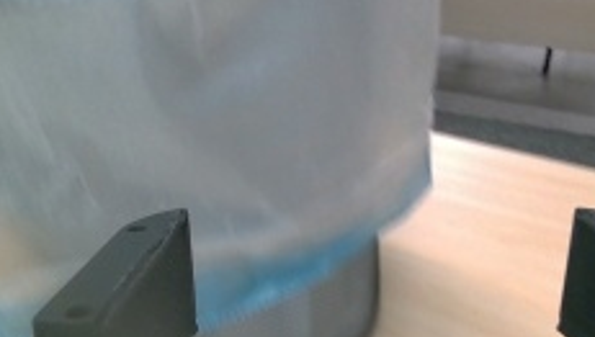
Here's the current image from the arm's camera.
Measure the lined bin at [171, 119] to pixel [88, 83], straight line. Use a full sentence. The direct distance between the lined bin at [171, 119] and pixel [88, 83] works out to 2.7 centimetres.
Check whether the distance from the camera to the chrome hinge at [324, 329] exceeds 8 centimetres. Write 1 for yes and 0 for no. I can't tell, because I don't see any chrome hinge.
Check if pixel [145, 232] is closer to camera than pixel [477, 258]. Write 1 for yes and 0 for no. 1
